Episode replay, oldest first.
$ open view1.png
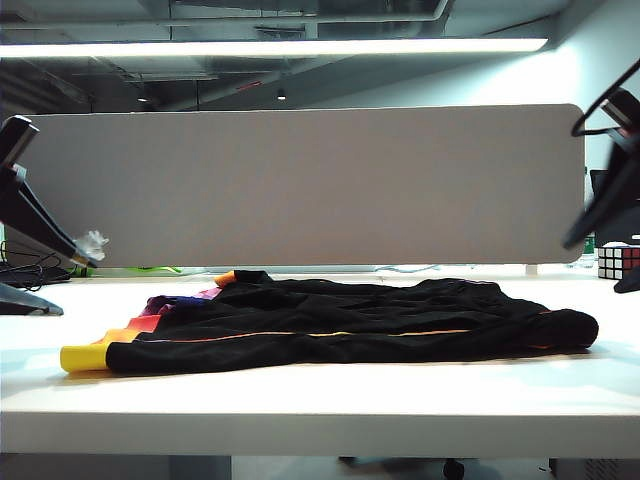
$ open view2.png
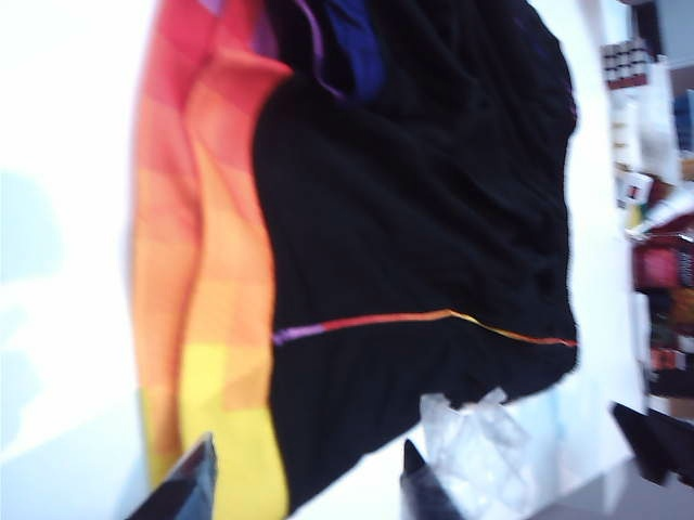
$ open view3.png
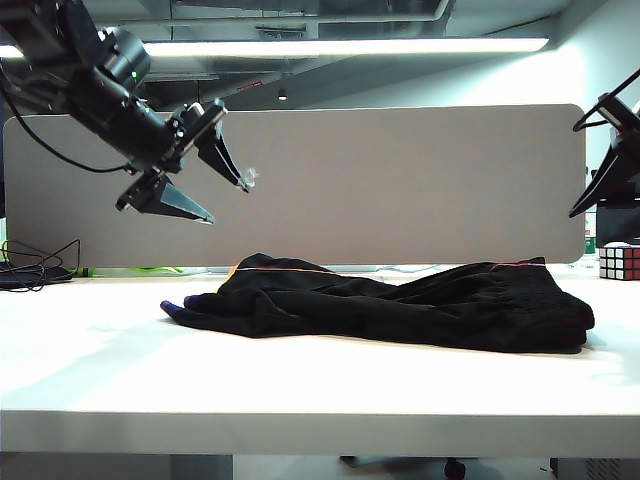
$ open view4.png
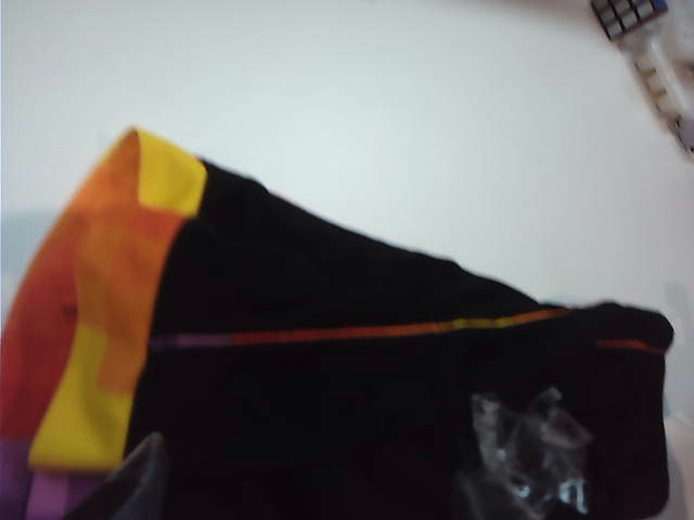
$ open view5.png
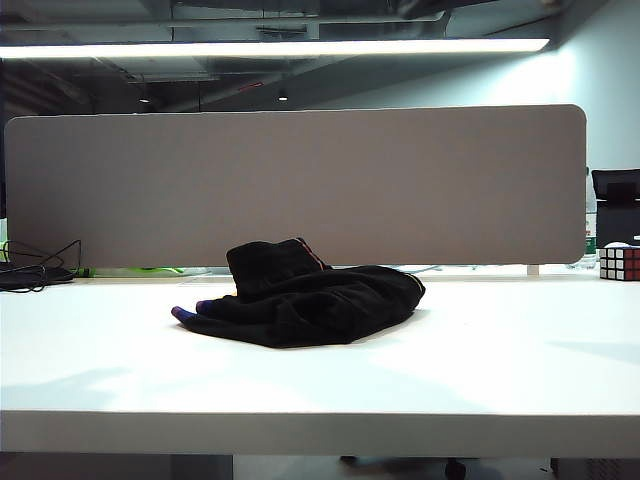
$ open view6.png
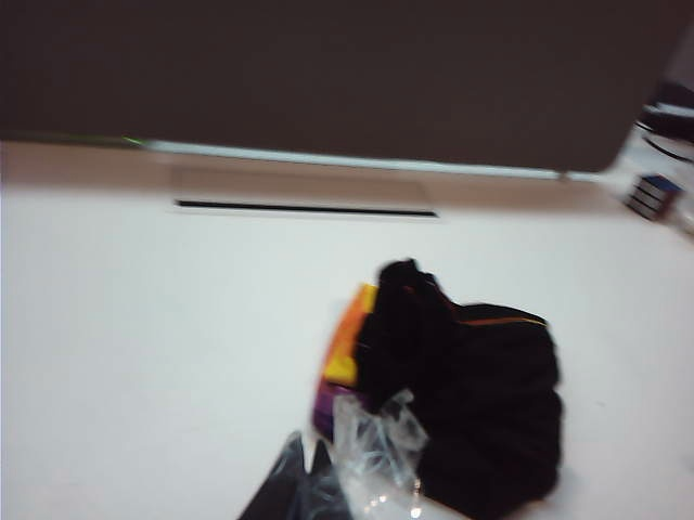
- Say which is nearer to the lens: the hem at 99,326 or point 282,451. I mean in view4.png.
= hem at 99,326
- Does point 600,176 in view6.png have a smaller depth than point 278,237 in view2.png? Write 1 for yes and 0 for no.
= 0
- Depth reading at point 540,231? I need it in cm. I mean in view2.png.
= 38.6
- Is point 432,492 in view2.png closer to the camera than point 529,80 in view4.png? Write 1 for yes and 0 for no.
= 1
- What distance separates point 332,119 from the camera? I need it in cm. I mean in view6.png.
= 73.4
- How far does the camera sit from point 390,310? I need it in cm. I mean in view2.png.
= 22.9
